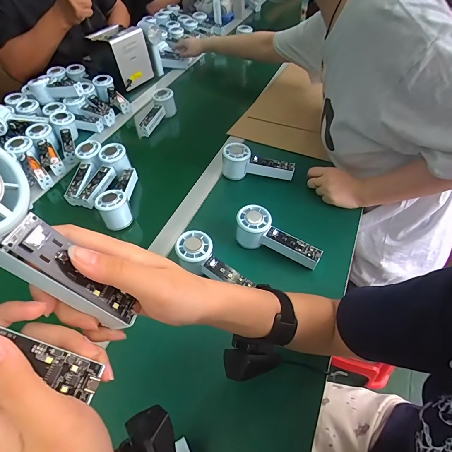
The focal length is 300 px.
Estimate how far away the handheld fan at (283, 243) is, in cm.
52.6
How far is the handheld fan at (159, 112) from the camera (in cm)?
81.4
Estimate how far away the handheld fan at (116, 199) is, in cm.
61.8
